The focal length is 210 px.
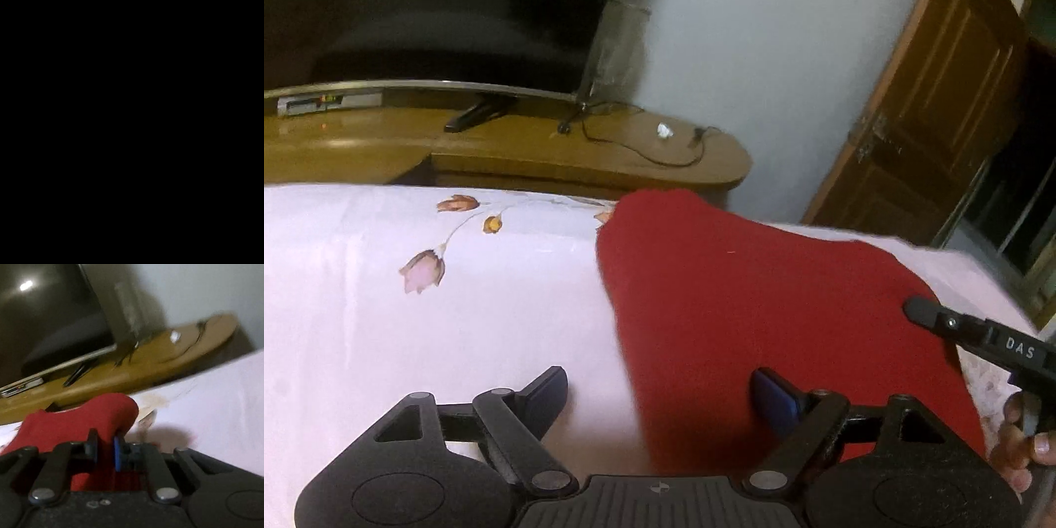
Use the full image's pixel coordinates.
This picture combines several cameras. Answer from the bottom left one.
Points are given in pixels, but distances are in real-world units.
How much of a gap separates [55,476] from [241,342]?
1.168m

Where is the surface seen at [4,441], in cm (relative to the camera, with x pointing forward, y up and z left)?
(38.0, -10.1, 26.8)

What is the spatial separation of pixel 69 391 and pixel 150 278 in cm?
64.9

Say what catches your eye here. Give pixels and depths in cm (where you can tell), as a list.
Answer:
- large dark television (13, 316): 73.9 cm
- red garment (83, 421)

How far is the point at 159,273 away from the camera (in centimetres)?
87.3

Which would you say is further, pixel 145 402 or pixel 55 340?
pixel 55 340

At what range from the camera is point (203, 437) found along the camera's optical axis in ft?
0.760

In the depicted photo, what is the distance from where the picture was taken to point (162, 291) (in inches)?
36.10

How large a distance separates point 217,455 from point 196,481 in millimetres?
155

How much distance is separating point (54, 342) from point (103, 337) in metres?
0.211

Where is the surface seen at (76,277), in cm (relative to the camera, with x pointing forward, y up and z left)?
(66.0, 43.3, 19.1)

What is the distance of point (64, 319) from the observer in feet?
2.452

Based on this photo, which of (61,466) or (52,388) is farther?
(52,388)

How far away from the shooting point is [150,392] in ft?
1.187

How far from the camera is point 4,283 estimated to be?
66.2cm

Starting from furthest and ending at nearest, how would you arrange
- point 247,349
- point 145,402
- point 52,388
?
point 247,349 → point 52,388 → point 145,402

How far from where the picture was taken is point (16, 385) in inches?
36.29

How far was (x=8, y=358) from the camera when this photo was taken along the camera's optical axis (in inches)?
33.31
